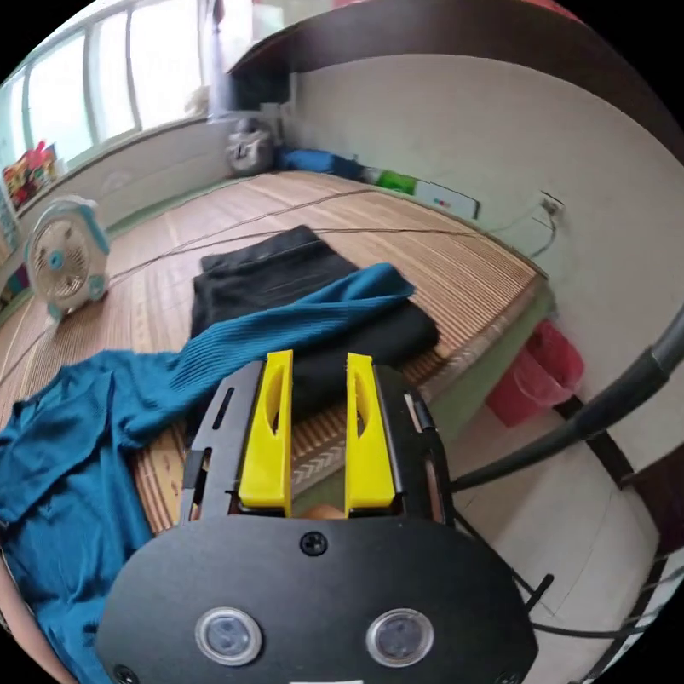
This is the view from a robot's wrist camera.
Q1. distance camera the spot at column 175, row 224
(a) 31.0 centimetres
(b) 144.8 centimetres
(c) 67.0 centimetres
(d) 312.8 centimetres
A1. c

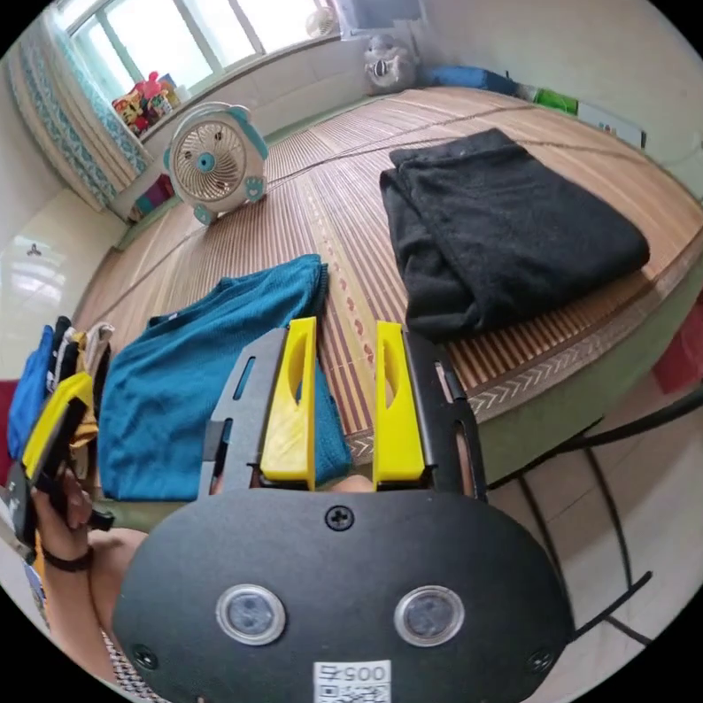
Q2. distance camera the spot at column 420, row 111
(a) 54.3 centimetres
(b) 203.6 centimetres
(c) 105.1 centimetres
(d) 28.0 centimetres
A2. a

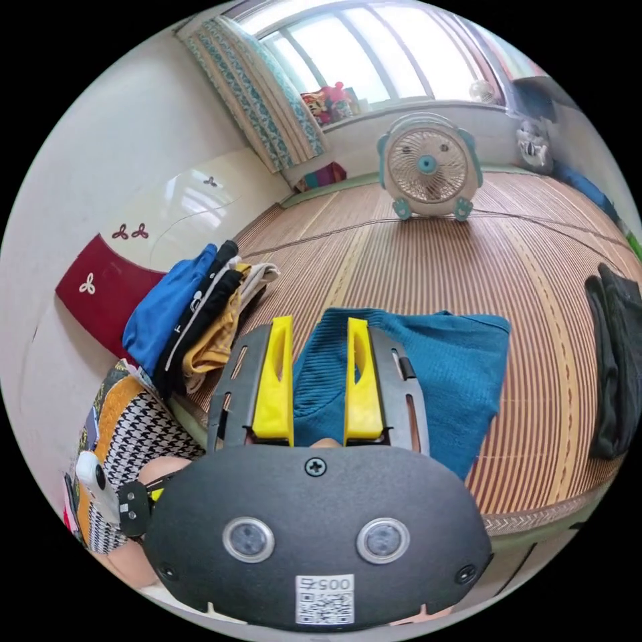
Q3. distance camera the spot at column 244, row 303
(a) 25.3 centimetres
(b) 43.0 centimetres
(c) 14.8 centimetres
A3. b

